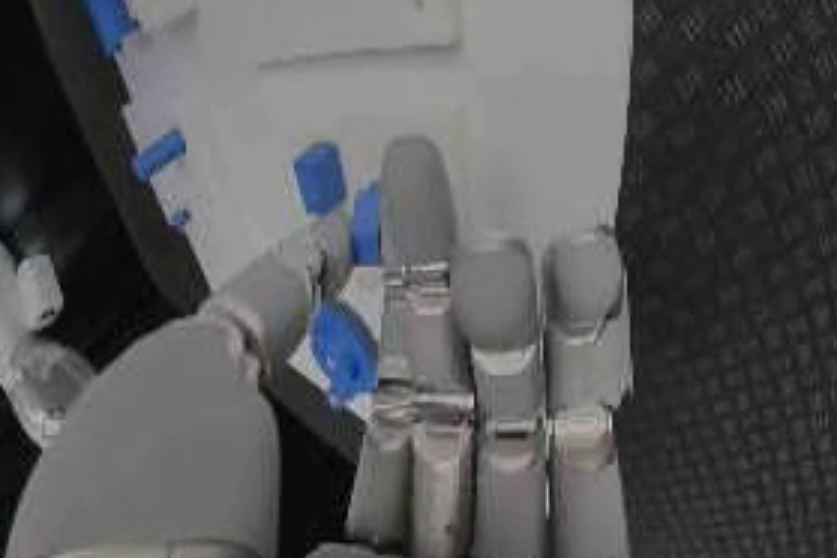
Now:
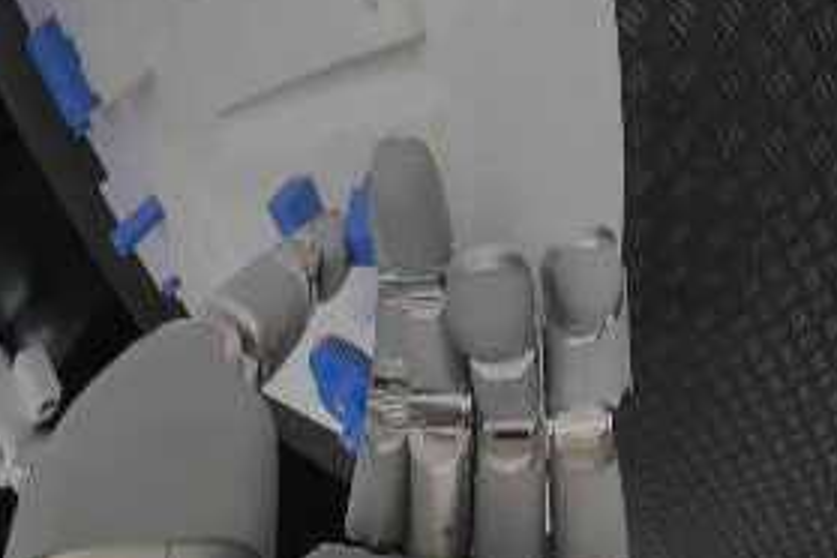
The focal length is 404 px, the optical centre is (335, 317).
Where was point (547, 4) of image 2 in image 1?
[575, 42]
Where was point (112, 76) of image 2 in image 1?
[154, 8]
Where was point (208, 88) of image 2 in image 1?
[250, 41]
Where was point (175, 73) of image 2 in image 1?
[218, 18]
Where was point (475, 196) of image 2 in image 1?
[485, 196]
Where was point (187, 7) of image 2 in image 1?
out of view
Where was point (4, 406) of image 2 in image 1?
[4, 308]
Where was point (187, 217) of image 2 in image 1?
[209, 157]
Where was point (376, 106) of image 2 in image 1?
[407, 94]
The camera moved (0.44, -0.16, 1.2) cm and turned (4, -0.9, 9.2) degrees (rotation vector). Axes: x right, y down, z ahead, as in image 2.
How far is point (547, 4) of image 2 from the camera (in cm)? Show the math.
In image 1: (575, 42)
Lens distortion: too large to triangulate
Estimated depth ≈ 8.1 cm
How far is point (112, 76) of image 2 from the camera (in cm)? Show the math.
In image 1: (154, 8)
Lens distortion: too large to triangulate
Estimated depth ≈ 19.6 cm
